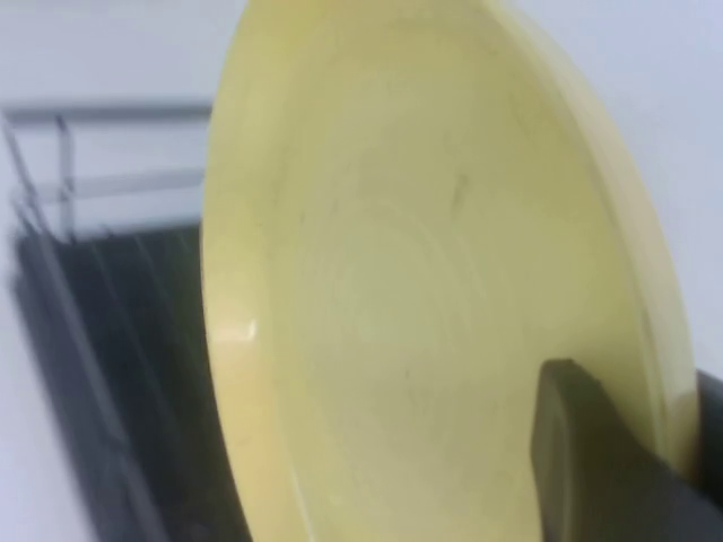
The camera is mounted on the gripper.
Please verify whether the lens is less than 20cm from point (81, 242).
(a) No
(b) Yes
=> (a)
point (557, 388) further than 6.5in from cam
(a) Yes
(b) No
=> (b)
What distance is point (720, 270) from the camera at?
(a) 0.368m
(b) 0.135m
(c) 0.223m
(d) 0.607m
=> (a)
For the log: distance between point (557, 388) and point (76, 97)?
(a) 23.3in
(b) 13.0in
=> (a)
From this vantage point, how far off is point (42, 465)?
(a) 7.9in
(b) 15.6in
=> (b)
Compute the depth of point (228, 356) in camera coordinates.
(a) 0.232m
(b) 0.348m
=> (a)
